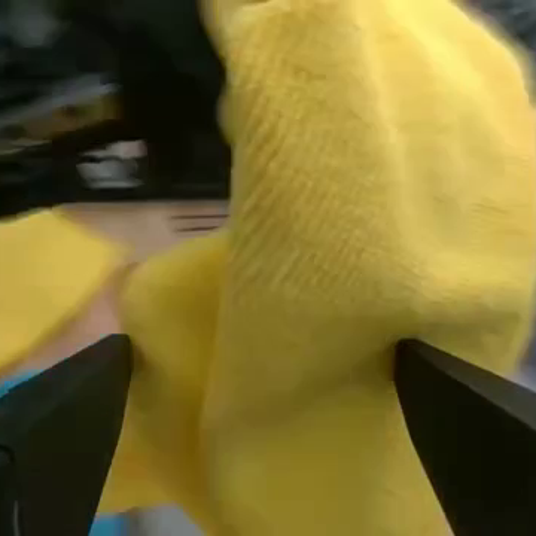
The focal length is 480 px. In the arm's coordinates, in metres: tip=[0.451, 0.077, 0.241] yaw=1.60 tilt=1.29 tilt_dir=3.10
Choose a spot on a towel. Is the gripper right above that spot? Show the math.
Towel: at (353, 255)
Spot straight below the gripper: (269, 351)
Offset right in the picture: about 0.008 m
Offset up in the picture: about 0.001 m
Picture right, in the arm's axes = (cos(yaw), sin(yaw)) = (cos(1.60), sin(1.60)) = (-0.029, 1.000)
Picture up, in the arm's axes = (-sin(yaw), cos(yaw)) = (-1.000, -0.029)
Move = offset right * picture right + offset up * picture up = 0.008 * (-0.029, 1.000) + 0.001 * (-1.000, -0.029) = (-0.001, 0.008) m
Goal = tip + move = (0.451, 0.077) + (-0.001, 0.008) = (0.450, 0.085) m
Distance to move = sqrt((-0.001)^2 + 0.008^2) = 0.008 m
Lined up (within 0.02 m)? 0.008 < 0.02, so yes
